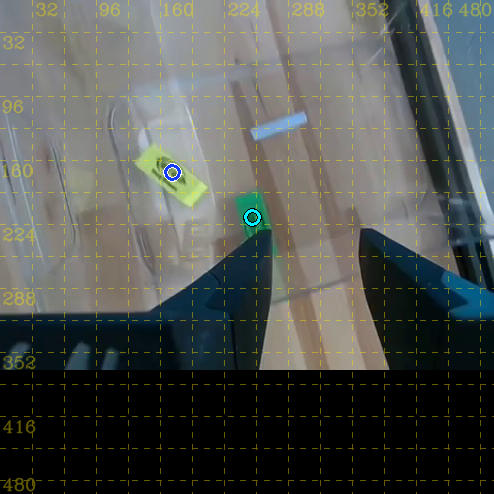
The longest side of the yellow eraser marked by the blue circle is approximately five centimetres.
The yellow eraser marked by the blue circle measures two centimetres across.
